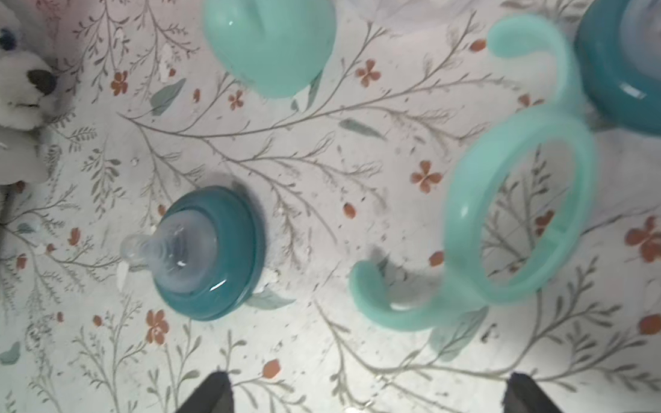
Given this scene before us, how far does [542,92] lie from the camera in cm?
16.9

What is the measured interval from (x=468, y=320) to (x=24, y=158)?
32.4 centimetres

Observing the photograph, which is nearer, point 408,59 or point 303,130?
point 408,59

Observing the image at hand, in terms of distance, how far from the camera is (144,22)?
11.81 inches

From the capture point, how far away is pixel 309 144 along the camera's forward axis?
0.223m

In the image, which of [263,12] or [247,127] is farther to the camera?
[247,127]

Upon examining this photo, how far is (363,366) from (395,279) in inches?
1.60

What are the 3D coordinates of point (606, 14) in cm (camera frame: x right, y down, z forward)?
(10.7, -6.9, 14.1)

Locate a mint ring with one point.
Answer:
[515,216]

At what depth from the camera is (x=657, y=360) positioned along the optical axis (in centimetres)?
14.2

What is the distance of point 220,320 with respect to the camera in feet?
0.774

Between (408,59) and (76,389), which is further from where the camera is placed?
(76,389)

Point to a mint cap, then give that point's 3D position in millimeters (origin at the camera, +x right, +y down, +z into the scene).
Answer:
[269,26], at (-28, -82, 194)

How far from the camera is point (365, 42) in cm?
21.4

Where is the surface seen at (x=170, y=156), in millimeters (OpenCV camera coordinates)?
(-102, -32, 270)

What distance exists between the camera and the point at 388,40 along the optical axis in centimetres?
20.8

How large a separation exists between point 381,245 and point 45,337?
0.248m

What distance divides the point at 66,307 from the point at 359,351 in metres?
0.213

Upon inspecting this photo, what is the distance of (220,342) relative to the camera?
23.4 cm
